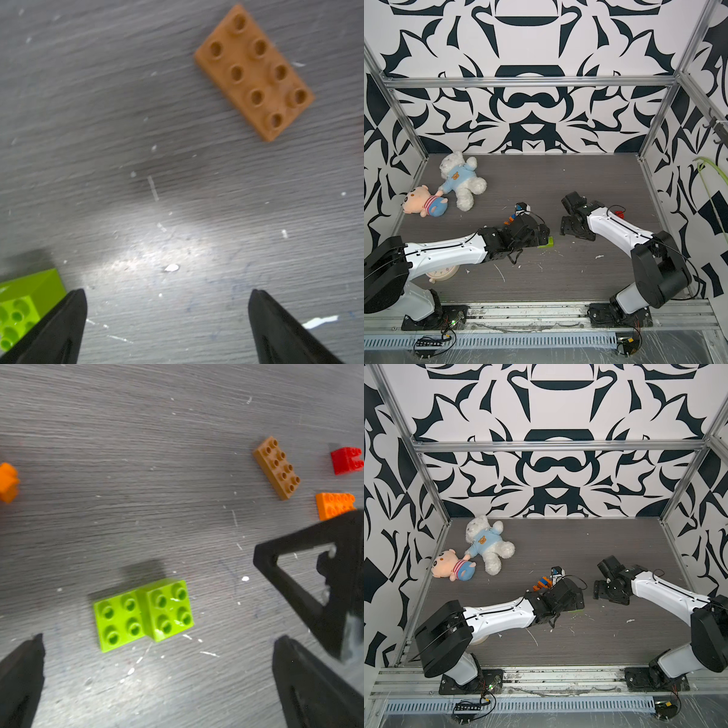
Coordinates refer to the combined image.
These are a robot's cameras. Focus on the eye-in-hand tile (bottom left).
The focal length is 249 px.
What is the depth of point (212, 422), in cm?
25.9
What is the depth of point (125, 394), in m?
0.219
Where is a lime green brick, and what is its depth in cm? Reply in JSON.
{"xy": [142, 614], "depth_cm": 17.7}
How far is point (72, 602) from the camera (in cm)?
17.3
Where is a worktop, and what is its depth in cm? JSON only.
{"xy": [139, 397], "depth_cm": 22.5}
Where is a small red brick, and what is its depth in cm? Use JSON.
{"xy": [347, 460], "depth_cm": 33.4}
